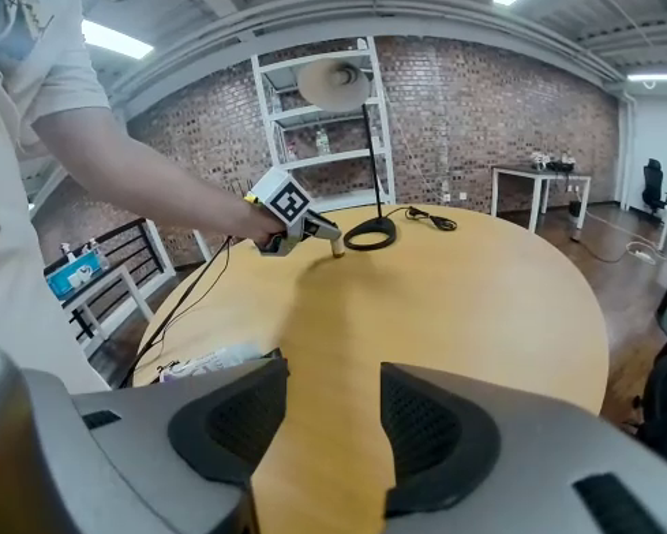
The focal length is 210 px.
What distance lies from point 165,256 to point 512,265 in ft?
12.089

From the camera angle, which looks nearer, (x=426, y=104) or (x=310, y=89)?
(x=310, y=89)

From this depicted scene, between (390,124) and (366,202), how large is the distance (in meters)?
1.088

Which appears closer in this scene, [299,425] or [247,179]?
[299,425]

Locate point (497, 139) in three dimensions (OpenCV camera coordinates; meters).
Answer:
(2.100, -1.625, 1.944)

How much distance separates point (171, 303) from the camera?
1.473 feet

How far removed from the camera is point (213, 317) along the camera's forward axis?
1.220 feet

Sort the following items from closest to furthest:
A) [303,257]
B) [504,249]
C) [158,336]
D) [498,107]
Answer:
[158,336] → [504,249] → [303,257] → [498,107]

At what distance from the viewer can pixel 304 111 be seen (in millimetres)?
1412

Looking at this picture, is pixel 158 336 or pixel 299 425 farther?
pixel 158 336

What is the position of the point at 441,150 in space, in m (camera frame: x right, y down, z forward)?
(1.287, -1.387, 2.086)

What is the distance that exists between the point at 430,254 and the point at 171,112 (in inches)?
130.04

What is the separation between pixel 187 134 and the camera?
78.26 inches

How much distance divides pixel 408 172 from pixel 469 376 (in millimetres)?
2505

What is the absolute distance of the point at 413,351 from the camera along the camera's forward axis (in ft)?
0.771

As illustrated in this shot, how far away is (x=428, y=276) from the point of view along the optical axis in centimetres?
36.4

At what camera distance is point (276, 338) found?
0.301 metres

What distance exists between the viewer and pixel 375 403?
0.190m

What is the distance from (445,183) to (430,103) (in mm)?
986

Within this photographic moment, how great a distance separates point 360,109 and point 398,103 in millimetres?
620

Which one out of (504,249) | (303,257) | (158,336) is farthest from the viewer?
(303,257)

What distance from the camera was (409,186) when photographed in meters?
2.301

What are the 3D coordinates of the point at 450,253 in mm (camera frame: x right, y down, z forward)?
(261, -29, 419)
